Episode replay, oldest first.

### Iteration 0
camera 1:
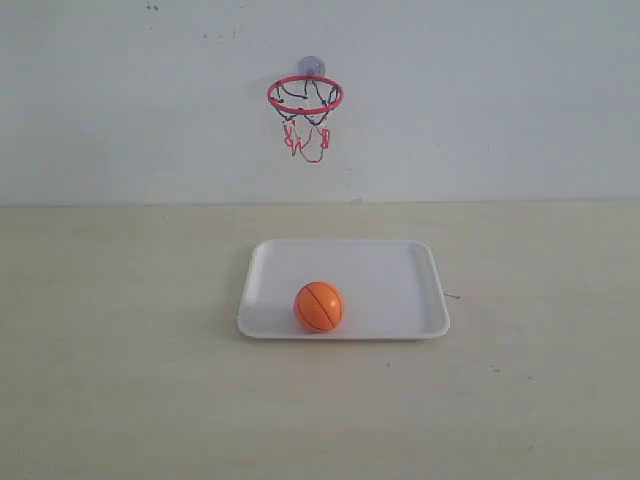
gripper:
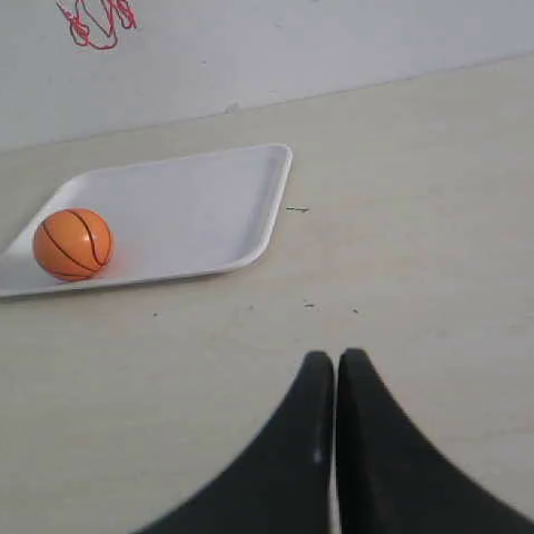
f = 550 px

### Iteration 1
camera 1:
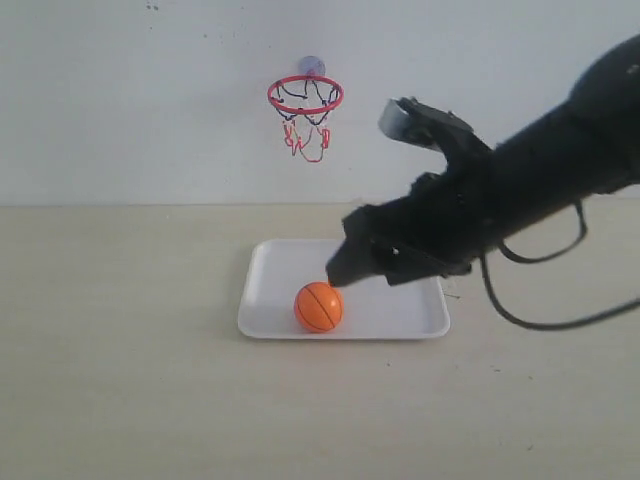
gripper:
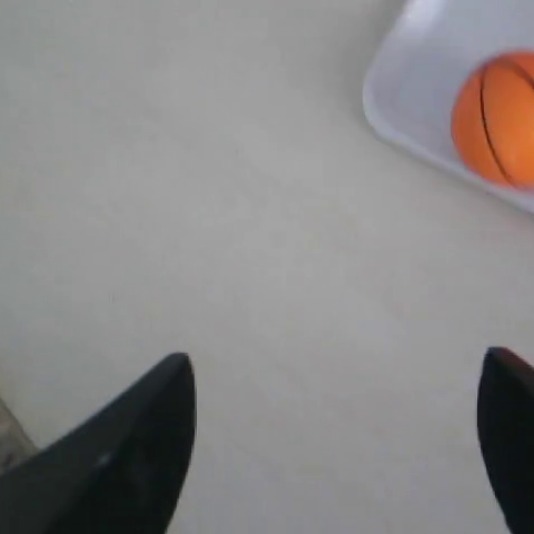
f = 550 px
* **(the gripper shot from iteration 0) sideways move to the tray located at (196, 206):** Left: 0.13 m.
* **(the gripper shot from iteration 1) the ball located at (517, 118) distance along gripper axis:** 0.14 m.
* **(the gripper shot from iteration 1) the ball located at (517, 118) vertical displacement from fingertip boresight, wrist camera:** Up: 0.04 m.
